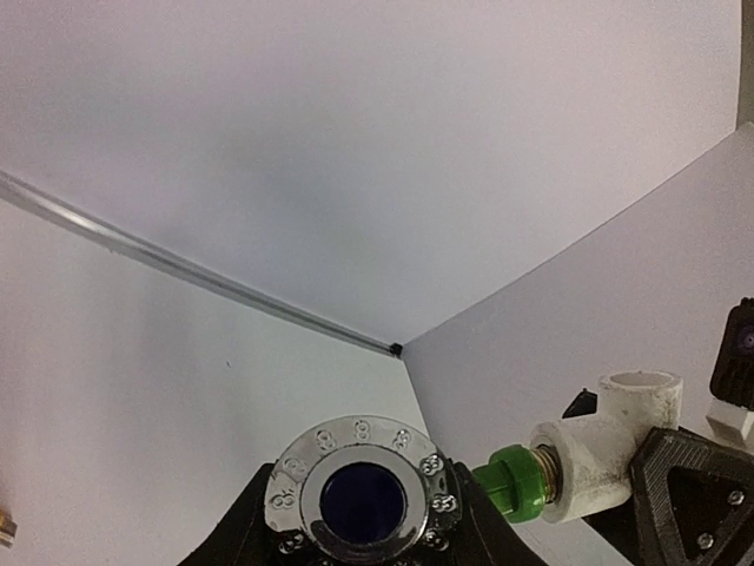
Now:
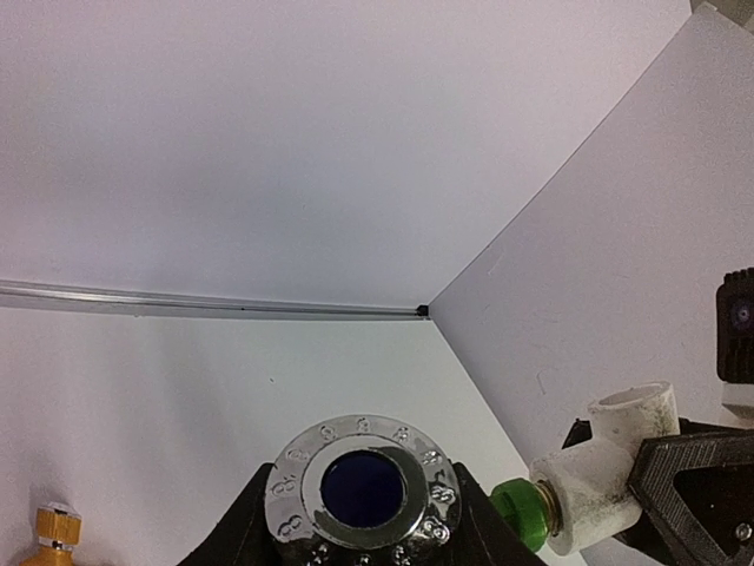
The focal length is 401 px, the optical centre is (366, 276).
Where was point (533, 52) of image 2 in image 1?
[581, 116]
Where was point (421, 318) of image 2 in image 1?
[392, 356]
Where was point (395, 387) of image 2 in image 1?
[353, 413]
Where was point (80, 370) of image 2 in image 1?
[36, 283]
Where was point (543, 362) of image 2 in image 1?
[507, 430]
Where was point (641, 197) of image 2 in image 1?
[645, 289]
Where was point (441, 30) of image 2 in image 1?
[504, 63]
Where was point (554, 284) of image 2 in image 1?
[537, 355]
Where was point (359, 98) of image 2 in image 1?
[407, 104]
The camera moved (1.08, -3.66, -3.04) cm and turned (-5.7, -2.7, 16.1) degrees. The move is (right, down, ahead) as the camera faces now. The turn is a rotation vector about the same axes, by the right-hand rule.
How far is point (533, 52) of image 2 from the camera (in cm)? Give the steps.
Same point in image 1: (581, 116)
Lens distortion: too large to triangulate
Estimated depth ≈ 47.2 cm
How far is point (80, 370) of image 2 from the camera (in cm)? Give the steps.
Same point in image 1: (36, 283)
Lens distortion: too large to triangulate
Estimated depth ≈ 33.4 cm
